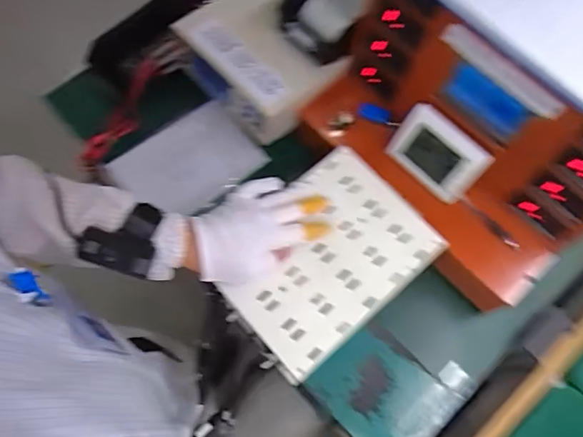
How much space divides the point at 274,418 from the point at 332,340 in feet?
2.94

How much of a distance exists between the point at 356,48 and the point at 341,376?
18.18 inches

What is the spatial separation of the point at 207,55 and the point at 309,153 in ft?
0.68

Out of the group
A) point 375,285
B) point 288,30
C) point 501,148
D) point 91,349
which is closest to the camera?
point 91,349

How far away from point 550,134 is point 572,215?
11.1cm

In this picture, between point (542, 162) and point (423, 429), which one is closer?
point (542, 162)

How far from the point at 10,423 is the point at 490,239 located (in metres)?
0.61

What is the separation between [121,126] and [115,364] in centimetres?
46.7

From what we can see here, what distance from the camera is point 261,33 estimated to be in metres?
0.69

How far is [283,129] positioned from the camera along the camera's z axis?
0.71 meters

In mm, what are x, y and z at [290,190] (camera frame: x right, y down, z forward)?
(-1, -34, 575)

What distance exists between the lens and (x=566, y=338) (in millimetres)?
664

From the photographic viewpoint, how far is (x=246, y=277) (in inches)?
20.55

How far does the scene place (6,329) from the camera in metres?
0.27

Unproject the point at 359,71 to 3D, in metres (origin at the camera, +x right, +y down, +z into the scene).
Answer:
(0.100, -0.214, 0.704)

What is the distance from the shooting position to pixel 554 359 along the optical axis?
0.65 meters

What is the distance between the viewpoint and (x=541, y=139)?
0.56m

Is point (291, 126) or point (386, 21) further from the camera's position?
point (291, 126)

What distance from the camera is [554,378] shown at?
25.25 inches

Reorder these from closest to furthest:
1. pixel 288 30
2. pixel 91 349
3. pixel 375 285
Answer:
1. pixel 91 349
2. pixel 375 285
3. pixel 288 30

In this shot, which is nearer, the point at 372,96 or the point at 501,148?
the point at 501,148

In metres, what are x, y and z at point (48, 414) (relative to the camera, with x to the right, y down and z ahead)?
(-0.139, 0.112, 0.276)

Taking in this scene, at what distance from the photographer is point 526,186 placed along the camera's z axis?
0.61m
